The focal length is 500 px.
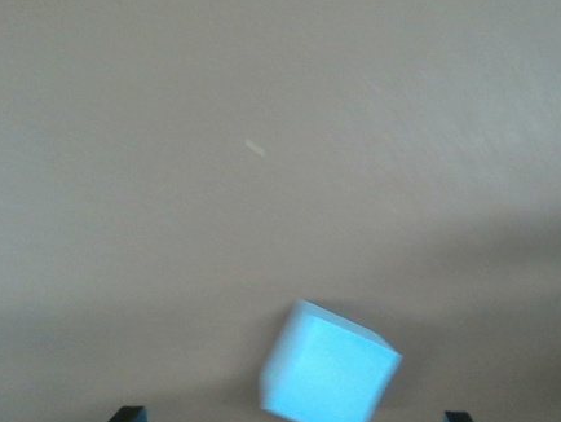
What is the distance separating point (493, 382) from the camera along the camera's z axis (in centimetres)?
34.2

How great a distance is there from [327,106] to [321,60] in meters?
0.032

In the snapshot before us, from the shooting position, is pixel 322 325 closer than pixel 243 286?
Yes

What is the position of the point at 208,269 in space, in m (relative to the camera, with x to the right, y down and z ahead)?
(-0.048, 0.040, 0.340)

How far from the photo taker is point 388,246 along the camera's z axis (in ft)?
1.129

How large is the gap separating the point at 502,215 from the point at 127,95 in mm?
270

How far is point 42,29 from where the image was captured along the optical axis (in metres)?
0.344

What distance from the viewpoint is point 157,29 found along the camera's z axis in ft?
1.133

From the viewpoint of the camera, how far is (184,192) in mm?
342

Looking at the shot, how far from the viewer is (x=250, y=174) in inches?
13.52

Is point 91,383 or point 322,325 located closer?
point 322,325

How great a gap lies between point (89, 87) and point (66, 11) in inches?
1.96

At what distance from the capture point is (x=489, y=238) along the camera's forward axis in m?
0.346

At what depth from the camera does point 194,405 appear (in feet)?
1.111

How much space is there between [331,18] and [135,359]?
265 mm

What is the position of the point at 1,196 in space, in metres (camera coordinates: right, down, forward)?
(-0.179, -0.009, 0.340)

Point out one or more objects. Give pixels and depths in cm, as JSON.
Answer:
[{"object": "blue block", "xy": [328, 370], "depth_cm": 28.4}]
